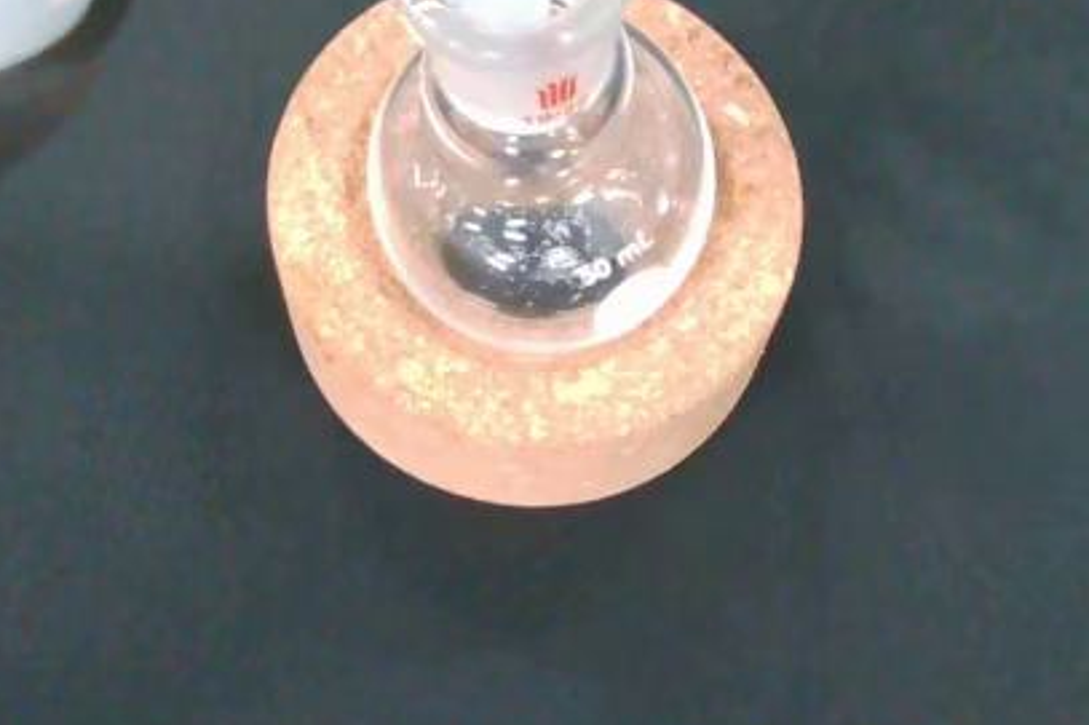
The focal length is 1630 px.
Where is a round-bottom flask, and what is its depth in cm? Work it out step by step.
Position in the image: (539, 145)
Opposite edges: (372, 143), (706, 126)
Size in pixels = sqrt((706 - 372)**2 + (143 - 126)**2) = 334 px
Physical size ~ 4.7 cm
Distance = focal length * physical size / size in pixels = 1630 * 4.7 / 334 = 22.9 cm
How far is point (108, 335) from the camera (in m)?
0.26
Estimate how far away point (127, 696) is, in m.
0.24
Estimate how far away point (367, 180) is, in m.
0.23
